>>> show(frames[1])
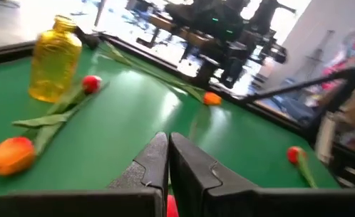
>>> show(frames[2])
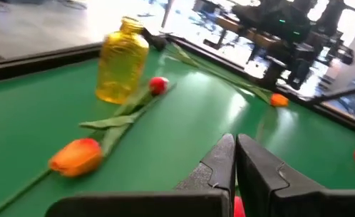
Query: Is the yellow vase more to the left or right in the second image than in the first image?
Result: right
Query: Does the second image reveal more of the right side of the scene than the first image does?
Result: no
